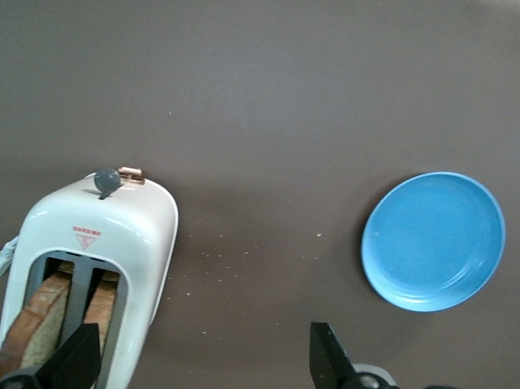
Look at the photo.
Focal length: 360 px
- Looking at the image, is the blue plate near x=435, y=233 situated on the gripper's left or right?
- Right
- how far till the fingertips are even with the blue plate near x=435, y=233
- Approx. 13 inches
